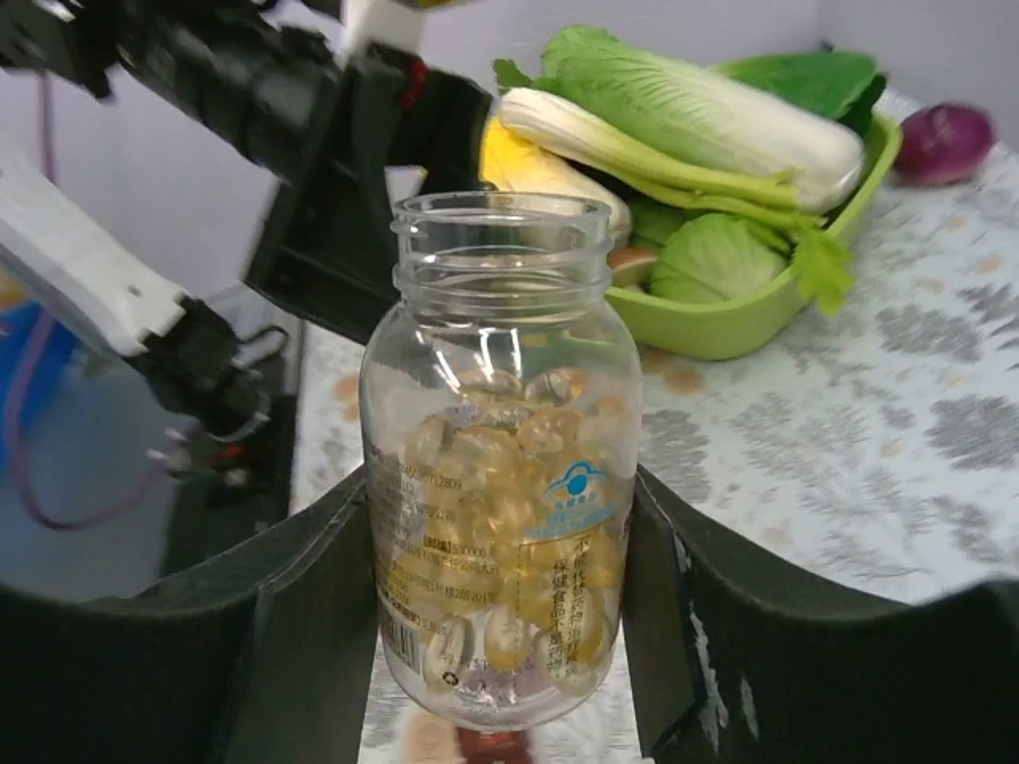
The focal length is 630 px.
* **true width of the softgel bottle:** 4.7 cm
